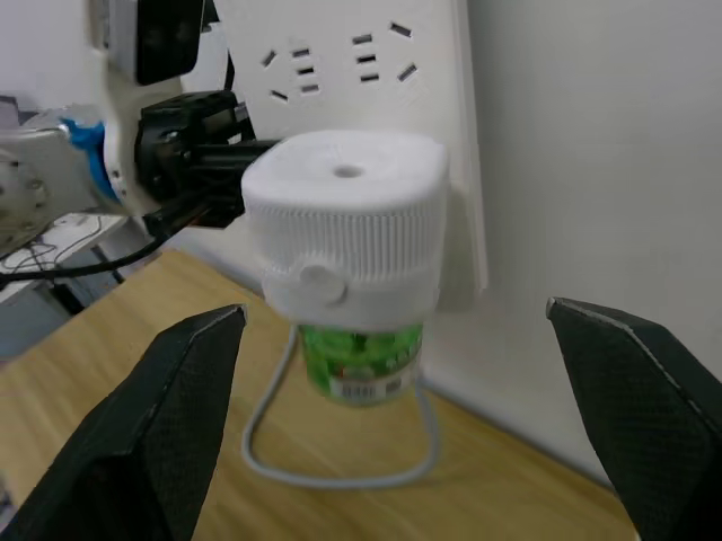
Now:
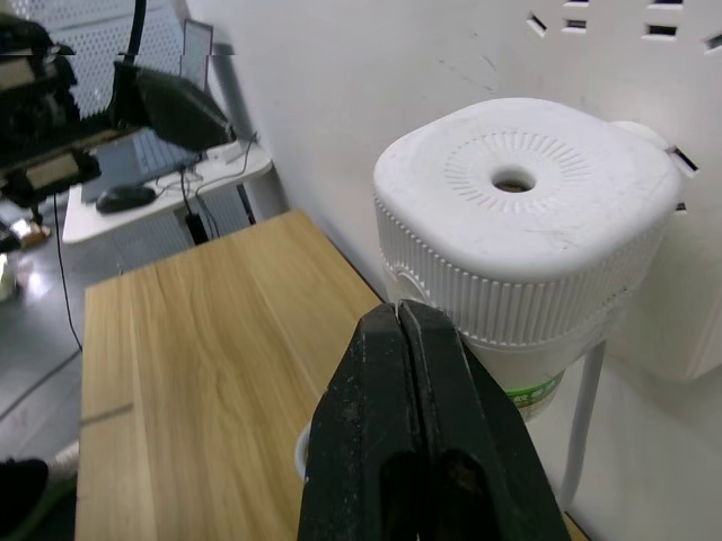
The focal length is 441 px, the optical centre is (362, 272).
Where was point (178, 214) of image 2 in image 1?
[40, 291]
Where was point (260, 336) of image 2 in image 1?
hidden
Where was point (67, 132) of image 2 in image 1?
out of view
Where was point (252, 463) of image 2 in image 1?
hidden
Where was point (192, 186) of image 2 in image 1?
[47, 257]
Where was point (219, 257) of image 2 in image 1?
[109, 315]
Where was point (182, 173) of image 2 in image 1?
[29, 247]
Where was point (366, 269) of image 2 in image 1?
[256, 281]
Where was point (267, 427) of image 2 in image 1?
hidden
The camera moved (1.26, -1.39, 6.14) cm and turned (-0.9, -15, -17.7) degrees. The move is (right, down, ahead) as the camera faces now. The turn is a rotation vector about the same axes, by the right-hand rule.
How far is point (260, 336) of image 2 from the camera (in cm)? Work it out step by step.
Match in image 1: hidden, so can't triangulate
Estimated depth ≈ 44.6 cm
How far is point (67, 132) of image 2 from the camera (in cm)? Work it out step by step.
Match in image 1: out of view, so can't triangulate
Estimated depth ≈ 19.2 cm
